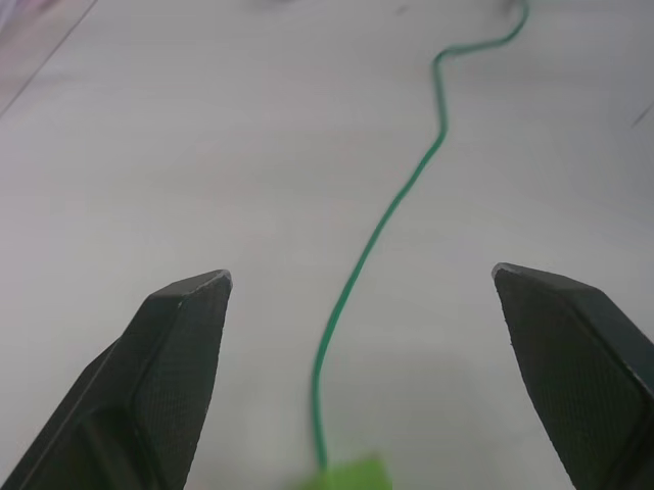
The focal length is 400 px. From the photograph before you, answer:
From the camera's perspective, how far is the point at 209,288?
0.287ft

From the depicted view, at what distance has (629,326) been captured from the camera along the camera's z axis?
0.213ft

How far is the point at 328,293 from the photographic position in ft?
0.498

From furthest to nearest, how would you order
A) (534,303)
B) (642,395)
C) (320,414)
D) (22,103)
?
1. (22,103)
2. (320,414)
3. (534,303)
4. (642,395)

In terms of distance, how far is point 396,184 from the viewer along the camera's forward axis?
7.24 inches

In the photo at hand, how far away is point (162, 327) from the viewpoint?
0.066 m

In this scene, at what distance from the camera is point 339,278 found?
6.14 inches

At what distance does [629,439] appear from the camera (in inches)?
2.28

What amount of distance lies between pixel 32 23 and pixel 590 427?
43.5cm

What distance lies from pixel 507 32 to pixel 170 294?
0.849 feet

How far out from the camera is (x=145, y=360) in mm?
60

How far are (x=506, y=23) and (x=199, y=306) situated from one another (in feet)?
0.861

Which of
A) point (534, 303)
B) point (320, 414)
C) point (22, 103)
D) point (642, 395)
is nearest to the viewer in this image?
point (642, 395)

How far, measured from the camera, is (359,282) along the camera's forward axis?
154 mm

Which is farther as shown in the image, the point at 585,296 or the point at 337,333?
the point at 337,333

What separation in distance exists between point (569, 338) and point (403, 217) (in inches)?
4.20

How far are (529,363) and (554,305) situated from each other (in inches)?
0.63

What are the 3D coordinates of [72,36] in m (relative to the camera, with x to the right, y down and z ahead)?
(-0.194, -0.160, 0.309)

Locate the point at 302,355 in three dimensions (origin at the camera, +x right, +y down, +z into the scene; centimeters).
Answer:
(-0.7, 3.8, 13.7)

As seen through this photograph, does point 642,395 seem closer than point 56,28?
Yes

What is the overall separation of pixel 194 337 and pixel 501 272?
71 millimetres

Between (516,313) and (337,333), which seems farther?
(337,333)

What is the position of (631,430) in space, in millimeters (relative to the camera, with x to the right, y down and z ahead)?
(45, 27, 58)
